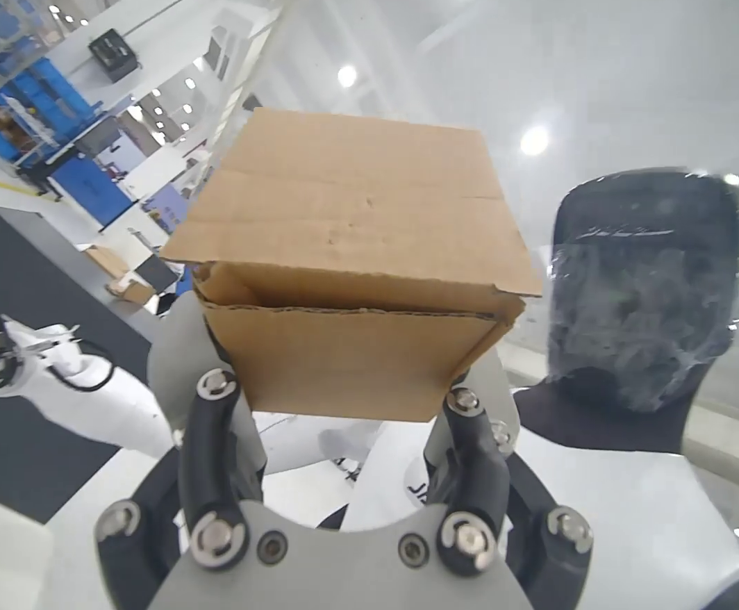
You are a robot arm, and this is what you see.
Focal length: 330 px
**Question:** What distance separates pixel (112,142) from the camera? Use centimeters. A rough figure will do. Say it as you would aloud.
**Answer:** six hundred nineteen centimetres

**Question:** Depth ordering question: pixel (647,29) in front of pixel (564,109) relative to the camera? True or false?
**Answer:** true

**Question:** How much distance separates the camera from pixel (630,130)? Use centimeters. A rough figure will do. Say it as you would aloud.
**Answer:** five hundred twenty-eight centimetres

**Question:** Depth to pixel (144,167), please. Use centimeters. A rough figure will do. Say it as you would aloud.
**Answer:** six hundred eighty-nine centimetres

